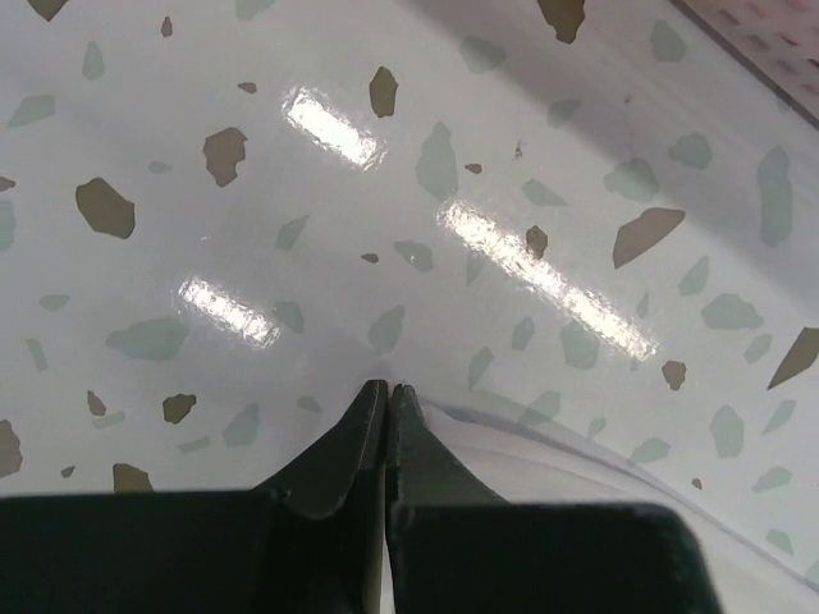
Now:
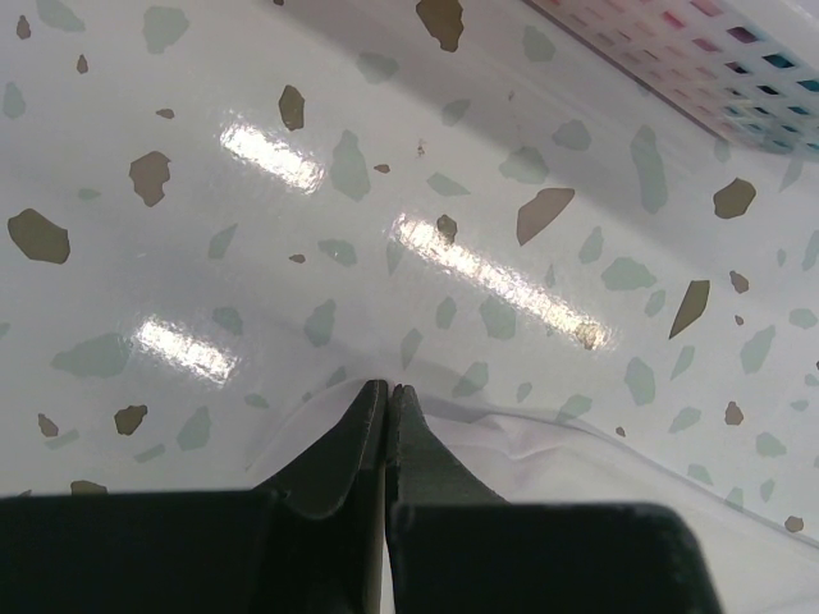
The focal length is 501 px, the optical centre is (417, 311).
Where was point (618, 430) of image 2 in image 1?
[695, 481]
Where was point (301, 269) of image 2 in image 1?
[372, 269]
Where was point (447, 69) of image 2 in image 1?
[560, 63]
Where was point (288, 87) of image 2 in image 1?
[382, 69]
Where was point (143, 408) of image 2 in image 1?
[193, 398]
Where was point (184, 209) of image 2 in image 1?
[256, 192]
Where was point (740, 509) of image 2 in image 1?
[817, 589]
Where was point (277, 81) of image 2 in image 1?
[370, 61]
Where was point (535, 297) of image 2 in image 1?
[624, 327]
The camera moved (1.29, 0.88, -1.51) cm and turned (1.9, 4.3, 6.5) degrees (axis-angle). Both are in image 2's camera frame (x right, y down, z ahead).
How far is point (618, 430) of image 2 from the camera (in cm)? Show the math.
Match in image 1: (695, 481)
Lens distortion: small
Corrected for the turn = (695, 481) rotated by (-1.9, -4.3, -6.5) degrees = (668, 463)
Parallax in x = 668 - 618 = 50 px
Pixels from centre = 668 - 417 = 251 px
Depth = (focal length × move right - pixels from centre × move ahead) / parallax = (501 × 1.29 - 251 × (-1.51)) / 50 = (646.29 - (-379.01)) / 50 = 1025.3 / 50 = 20.5 cm
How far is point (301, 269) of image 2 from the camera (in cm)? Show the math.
Match in image 1: (372, 269)
Lens distortion: small
Corrected for the turn = (372, 269) rotated by (-1.9, -4.3, -6.5) degrees = (330, 293)
Parallax in x = 330 - 301 = 29 px
Pixels from centre = 330 - 417 = -87 px
Depth = (focal length × move right - pixels from centre × move ahead) / parallax = (501 × 1.29 - (-87) × (-1.51)) / 29 = (646.29 - 131.37) / 29 = 514.92 / 29 = 17.8 cm
